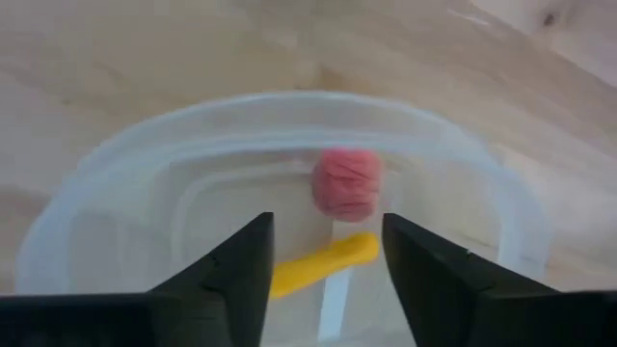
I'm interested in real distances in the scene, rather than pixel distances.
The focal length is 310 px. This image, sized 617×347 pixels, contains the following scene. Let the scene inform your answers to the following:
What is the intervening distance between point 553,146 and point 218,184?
166 millimetres

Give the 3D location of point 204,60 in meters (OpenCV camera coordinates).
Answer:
(-0.041, -0.045, 0.124)

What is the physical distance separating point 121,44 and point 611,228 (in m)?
0.272

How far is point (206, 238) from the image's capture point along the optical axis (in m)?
0.143

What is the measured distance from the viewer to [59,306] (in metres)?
0.033

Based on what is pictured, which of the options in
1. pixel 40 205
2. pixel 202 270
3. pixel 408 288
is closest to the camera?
pixel 202 270

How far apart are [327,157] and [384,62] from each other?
0.047m

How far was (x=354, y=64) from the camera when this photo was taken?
0.129m

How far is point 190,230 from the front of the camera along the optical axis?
14.2 cm

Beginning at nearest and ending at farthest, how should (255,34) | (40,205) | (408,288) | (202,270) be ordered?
(202,270), (408,288), (255,34), (40,205)

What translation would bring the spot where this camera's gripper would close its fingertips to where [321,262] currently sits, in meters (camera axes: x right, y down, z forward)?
(-0.004, 0.022, 0.034)

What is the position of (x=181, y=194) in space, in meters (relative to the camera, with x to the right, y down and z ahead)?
(-0.055, 0.009, 0.136)

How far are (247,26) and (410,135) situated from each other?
0.084 metres

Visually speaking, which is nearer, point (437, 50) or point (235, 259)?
point (235, 259)

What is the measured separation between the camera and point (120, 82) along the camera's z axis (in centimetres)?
12.6

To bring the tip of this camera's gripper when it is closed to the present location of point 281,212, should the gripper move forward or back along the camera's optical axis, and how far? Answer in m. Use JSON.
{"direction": "forward", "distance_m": 0.034}

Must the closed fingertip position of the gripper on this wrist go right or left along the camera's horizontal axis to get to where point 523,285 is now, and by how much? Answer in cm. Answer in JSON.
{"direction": "right", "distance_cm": 3.1}

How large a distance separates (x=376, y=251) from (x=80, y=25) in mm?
151

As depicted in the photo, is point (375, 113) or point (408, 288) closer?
point (408, 288)

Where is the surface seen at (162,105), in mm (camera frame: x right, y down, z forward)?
(-60, -29, 129)

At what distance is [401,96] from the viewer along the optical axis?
137 millimetres

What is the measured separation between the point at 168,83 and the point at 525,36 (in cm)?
15.3

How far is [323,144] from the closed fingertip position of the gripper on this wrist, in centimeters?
4.0

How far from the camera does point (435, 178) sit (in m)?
0.152

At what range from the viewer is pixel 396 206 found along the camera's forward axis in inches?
6.07

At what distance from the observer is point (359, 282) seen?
166 mm

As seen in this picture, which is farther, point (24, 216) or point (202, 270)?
point (24, 216)
